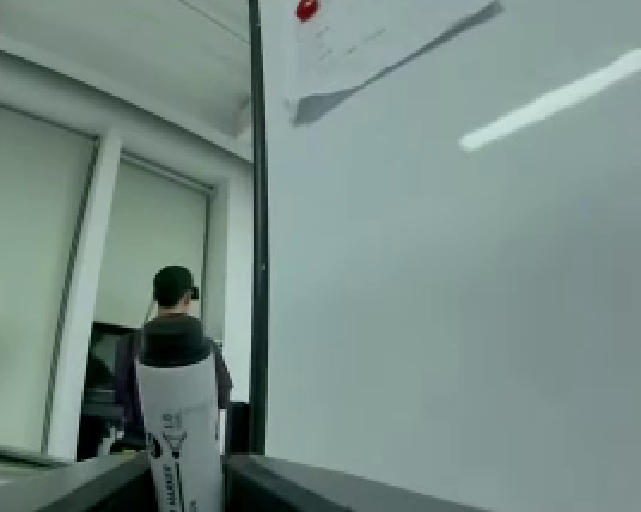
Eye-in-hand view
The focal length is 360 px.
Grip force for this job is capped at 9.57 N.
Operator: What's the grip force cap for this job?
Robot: 9.57 N
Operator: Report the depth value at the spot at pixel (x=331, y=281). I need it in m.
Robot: 0.181 m
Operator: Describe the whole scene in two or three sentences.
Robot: A white marker with a dark cap stands between dark gripper jaws at the bottom of the frame. A large whiteboard with a black edge fills the right side, with a sheet of paper held near the top by something red. On the left, a person in a dark cap is in front of tall windows with pale blinds drawn.
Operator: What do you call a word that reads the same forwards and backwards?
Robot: It's called a palindrome.
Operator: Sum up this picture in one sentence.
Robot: A gripper holds an upright white marker with a dark cap next to a whiteboard, with a person in a dark cap in the background.
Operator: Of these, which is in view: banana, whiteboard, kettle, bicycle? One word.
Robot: Whiteboard
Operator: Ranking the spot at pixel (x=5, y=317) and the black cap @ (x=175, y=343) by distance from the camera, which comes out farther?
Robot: the spot at pixel (x=5, y=317)
